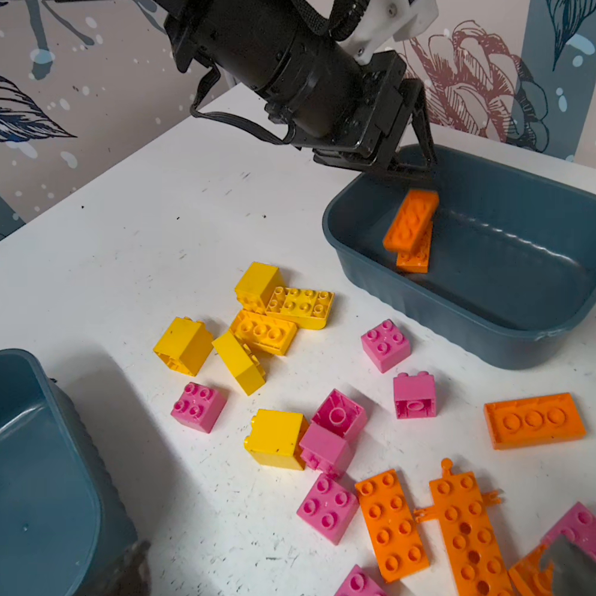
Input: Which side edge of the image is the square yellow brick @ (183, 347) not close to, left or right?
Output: right
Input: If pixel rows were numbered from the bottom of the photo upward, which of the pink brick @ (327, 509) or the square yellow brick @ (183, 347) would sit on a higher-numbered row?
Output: the square yellow brick
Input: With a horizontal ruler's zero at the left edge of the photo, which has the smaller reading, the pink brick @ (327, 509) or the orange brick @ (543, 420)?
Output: the pink brick
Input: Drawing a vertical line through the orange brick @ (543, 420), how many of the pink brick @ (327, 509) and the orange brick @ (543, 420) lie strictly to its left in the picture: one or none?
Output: one
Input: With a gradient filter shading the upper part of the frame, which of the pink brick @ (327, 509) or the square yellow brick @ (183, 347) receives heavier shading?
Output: the square yellow brick
